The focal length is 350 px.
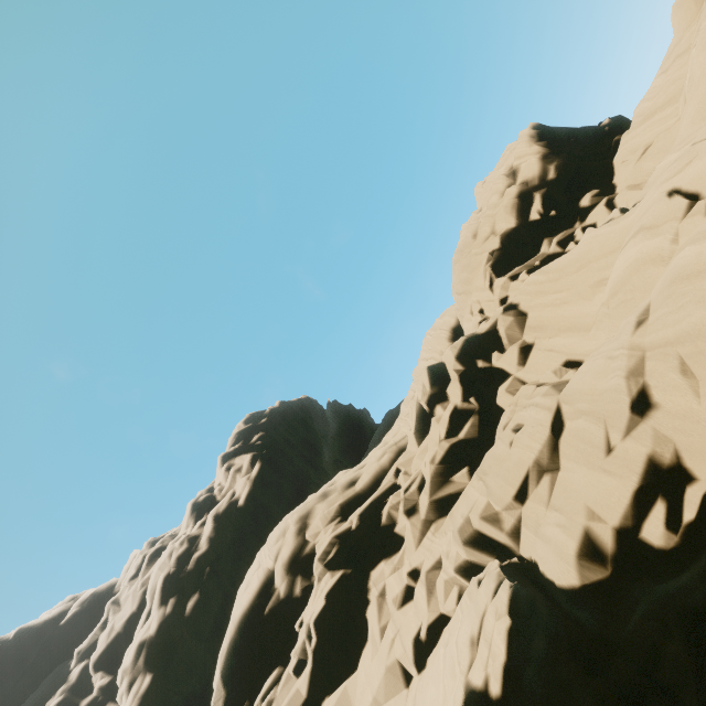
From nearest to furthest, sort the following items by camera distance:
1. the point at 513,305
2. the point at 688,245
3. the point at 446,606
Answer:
the point at 688,245 → the point at 446,606 → the point at 513,305

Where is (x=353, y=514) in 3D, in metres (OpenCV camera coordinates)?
(0.03, 8.59, 18.77)

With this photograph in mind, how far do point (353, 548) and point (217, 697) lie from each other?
12.5m

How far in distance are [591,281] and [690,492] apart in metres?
8.05

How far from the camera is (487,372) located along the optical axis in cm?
1680

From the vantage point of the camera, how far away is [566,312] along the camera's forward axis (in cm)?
1379

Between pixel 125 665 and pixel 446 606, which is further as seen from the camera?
pixel 125 665

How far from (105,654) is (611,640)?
66146 mm

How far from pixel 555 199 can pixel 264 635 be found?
30.0 m

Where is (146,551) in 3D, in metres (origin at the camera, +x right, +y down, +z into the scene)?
(-34.24, 32.78, 58.44)

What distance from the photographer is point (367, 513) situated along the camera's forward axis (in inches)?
723

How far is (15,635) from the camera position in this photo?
6519cm

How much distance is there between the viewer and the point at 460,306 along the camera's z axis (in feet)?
74.6

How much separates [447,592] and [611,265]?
12910mm

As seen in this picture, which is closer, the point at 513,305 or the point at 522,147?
the point at 513,305

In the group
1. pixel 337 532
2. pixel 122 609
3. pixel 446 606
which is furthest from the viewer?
pixel 122 609

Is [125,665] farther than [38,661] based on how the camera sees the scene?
No

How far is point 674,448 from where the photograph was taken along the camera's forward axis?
754cm

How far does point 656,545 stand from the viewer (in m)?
7.40

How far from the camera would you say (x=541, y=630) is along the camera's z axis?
8531 millimetres

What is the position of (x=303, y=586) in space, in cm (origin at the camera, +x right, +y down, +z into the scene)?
(-279, 1325, 2005)

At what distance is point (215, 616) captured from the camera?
34.9 meters

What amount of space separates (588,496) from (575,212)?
16130 mm
